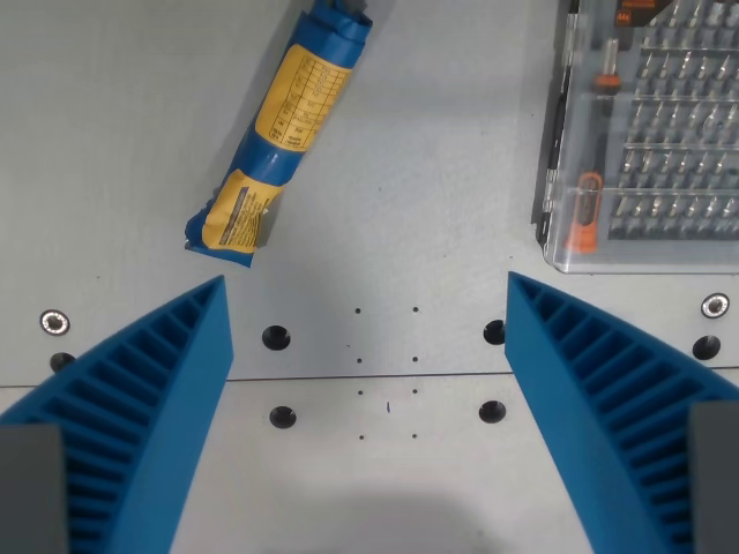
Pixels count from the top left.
Question: Give the pixel coordinates of a blue bag.
Answer: 283,127

Question: Does this frame include the bare grey table? Return a boolean.
Answer: True

